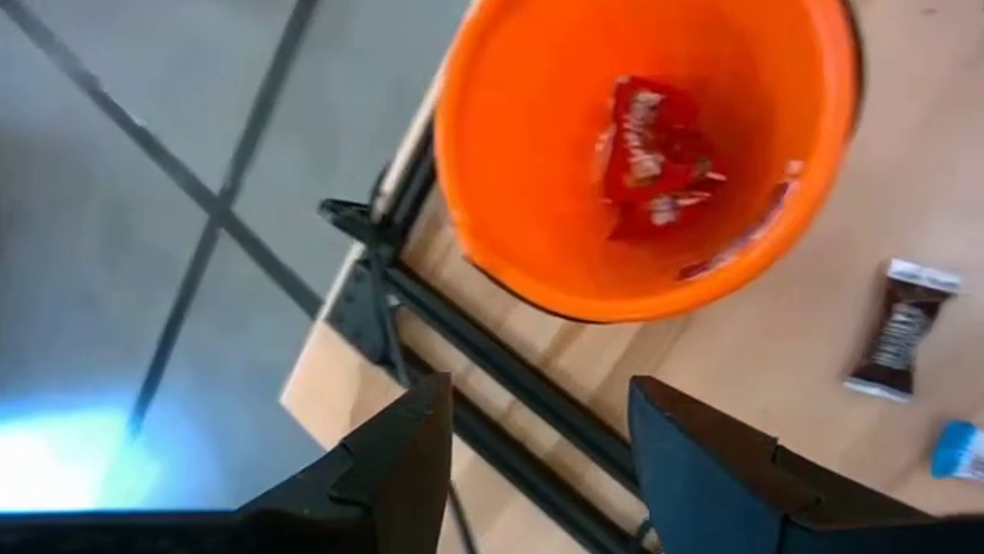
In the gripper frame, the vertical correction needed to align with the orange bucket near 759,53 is 78 mm up.
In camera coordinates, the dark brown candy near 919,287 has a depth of 277 mm.
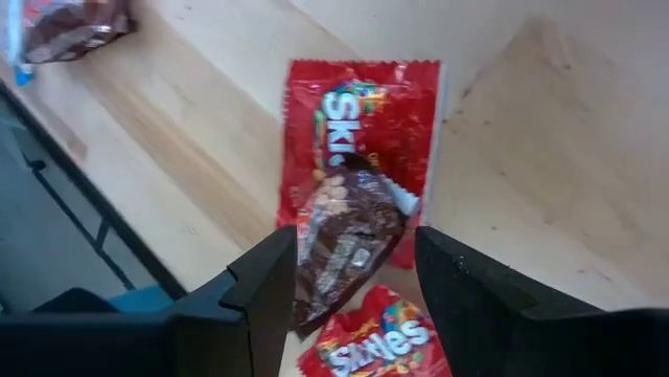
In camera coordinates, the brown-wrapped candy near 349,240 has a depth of 137 mm.
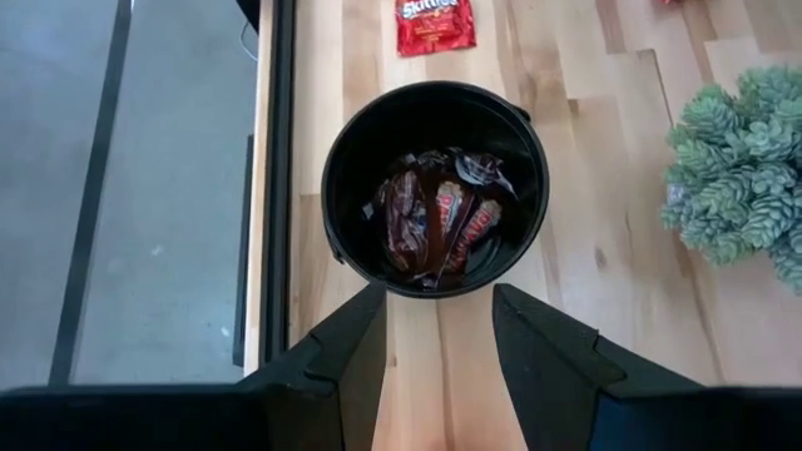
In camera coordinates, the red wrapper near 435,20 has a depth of 411 mm.
